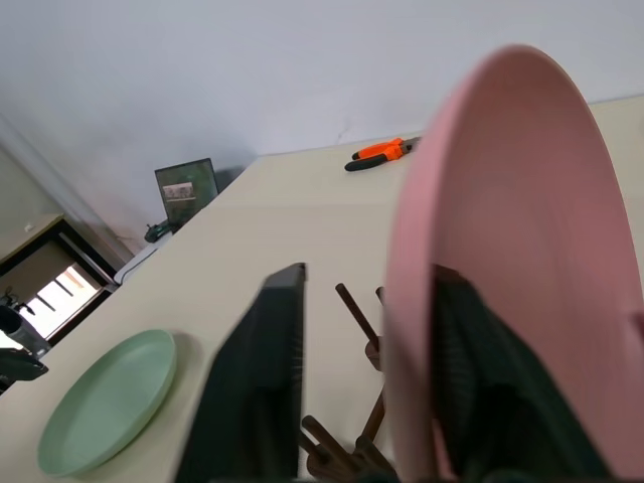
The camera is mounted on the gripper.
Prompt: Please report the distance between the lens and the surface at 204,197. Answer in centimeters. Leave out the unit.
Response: 104.3

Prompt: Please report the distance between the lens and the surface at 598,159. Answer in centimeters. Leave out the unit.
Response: 17.5

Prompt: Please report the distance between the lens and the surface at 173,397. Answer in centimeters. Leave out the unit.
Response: 44.3

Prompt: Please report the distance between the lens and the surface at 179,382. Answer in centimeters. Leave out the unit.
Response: 45.8

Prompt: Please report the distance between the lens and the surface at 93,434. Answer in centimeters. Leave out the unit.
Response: 46.1

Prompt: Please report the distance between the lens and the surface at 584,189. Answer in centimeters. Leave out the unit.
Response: 17.9

